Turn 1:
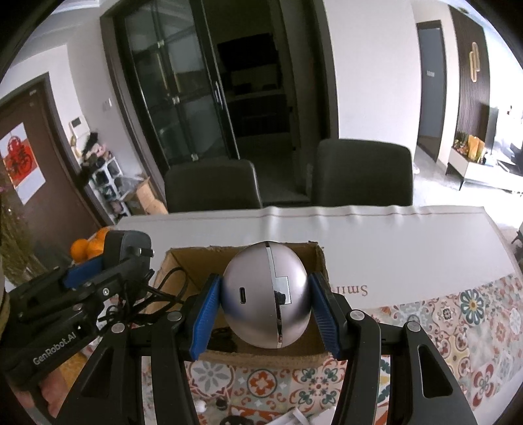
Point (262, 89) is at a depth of 255 cm.
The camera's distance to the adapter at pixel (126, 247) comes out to 12 cm.
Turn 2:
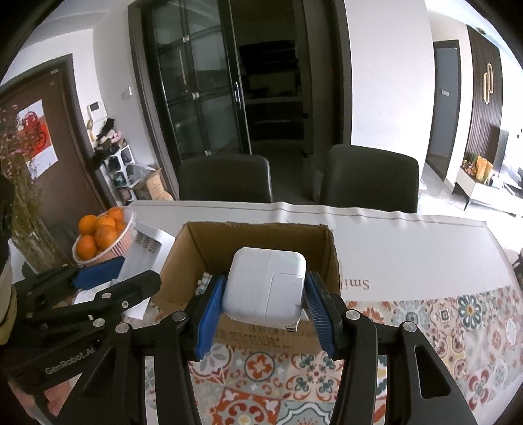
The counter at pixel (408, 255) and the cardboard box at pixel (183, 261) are 48 cm apart.
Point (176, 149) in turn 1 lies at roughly 149 cm from the camera.
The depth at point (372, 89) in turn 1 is 88 cm.
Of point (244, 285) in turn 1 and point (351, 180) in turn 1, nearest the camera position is point (244, 285) in turn 1.
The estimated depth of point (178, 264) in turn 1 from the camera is 32 cm.
